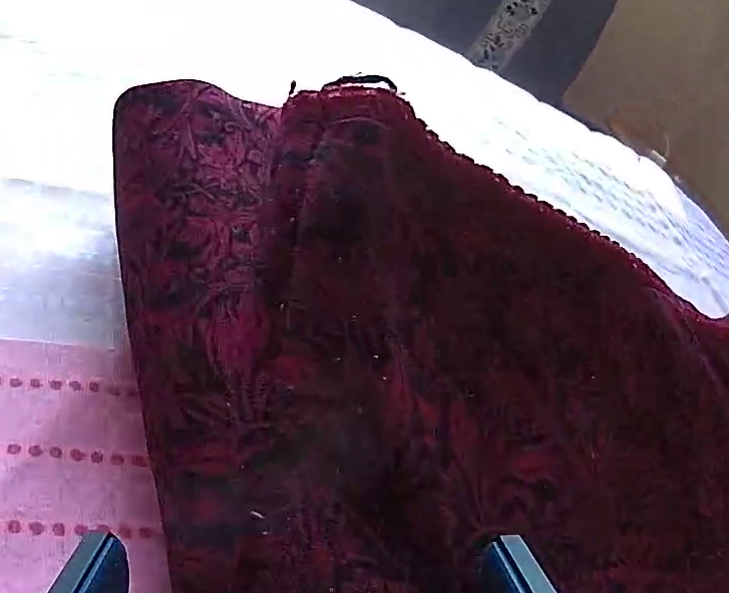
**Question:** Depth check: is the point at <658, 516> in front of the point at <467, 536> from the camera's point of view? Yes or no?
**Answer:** No.

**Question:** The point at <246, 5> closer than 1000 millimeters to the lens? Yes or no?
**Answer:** Yes.

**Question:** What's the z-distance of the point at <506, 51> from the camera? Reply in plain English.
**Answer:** Around 1458 millimeters.

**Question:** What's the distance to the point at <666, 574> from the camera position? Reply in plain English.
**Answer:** Roughly 164 millimeters from the viewpoint.

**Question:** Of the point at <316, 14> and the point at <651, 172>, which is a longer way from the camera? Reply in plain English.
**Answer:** The point at <651, 172> is further.

